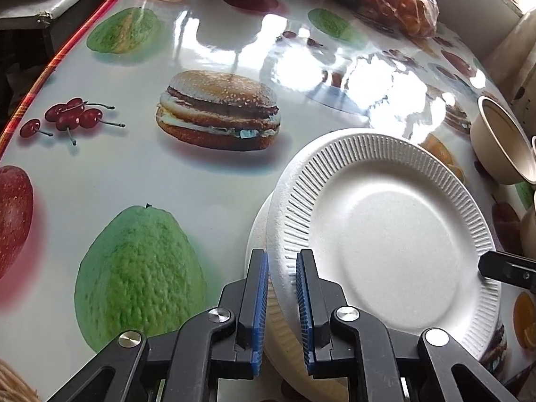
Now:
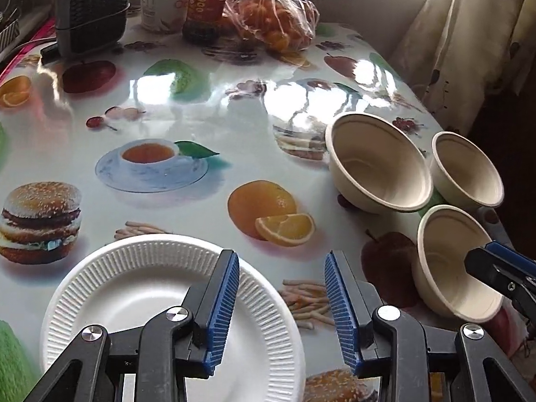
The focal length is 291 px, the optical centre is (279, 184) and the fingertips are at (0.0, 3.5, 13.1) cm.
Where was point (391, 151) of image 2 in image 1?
[508, 138]
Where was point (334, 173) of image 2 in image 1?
[477, 141]
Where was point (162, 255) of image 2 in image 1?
[401, 153]
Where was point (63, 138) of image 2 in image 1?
[224, 44]
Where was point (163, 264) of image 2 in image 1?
[400, 162]
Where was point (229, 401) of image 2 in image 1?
[451, 306]
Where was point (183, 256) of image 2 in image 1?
[417, 159]
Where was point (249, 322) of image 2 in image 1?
[463, 230]
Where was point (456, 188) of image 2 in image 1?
out of view
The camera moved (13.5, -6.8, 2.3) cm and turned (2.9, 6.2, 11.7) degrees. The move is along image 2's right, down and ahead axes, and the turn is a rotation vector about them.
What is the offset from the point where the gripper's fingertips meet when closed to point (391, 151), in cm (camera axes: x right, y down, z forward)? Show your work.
Match in image 1: (508, 138)
Lens distortion: too large to triangulate
Estimated depth ≈ 32.8 cm
Right of the camera ≈ 13.5 cm
Down from the camera ≈ -4.0 cm
Offset = (right, down, depth) − fingertips = (13.5, -4.0, 32.8) − (0.0, 3.5, 13.1) = (13.5, -7.5, 19.7) cm
Between the fingers? no
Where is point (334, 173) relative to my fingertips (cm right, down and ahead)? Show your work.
Match in image 1: (477, 141)
Lens distortion: too large to triangulate
Estimated depth ≈ 27.3 cm
Right of the camera = (x − centre x) × depth / focal length = (334 − 279) × 27.3 / 291 = 5.2 cm
Down from the camera = (y − centre y) × depth / focal length = (173 − 184) × 27.3 / 291 = -1.0 cm
Offset = (right, down, depth) − fingertips = (5.2, -1.0, 27.3) − (0.0, 3.5, 13.1) = (5.2, -4.5, 14.2) cm
Between the fingers? no
